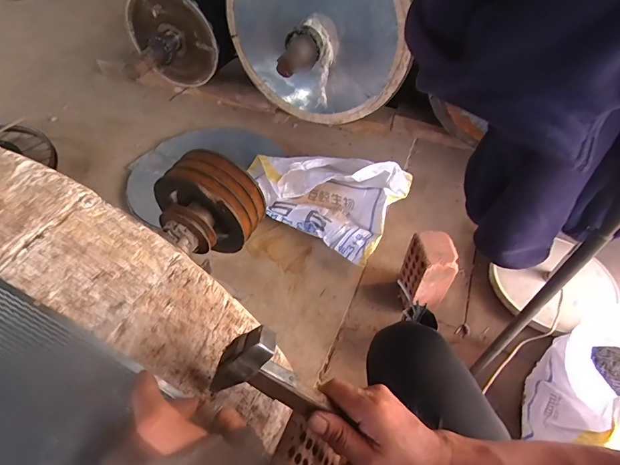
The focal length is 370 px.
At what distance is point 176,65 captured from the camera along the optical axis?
1.383 metres

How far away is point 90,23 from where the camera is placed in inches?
72.35

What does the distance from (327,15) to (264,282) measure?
30.60 inches

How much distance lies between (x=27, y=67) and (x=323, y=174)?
1436 mm

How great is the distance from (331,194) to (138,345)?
91.1cm

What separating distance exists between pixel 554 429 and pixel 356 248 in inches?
22.82

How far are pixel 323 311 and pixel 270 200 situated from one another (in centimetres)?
39.2

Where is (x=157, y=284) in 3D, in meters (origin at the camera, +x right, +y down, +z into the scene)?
(-0.137, 0.047, 0.335)

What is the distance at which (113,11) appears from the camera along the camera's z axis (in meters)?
1.907

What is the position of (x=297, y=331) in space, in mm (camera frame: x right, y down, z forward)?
(-32, 252, 954)

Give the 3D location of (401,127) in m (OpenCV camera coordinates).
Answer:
(0.335, -0.384, 1.372)

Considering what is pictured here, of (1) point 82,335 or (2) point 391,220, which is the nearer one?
(1) point 82,335

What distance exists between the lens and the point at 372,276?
3.499 feet

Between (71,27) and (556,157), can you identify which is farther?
(71,27)

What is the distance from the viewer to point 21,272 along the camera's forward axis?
29.1 centimetres

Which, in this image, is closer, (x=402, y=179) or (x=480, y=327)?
(x=480, y=327)

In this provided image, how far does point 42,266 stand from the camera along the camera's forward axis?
298 millimetres

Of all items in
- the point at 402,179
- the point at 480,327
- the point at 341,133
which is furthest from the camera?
the point at 341,133

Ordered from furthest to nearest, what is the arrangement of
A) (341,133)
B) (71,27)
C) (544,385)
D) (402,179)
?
(71,27) > (341,133) > (402,179) > (544,385)

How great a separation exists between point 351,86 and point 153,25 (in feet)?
2.389

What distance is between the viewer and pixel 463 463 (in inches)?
13.04

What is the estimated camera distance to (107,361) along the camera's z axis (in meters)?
0.294

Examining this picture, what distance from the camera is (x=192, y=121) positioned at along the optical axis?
4.785 feet
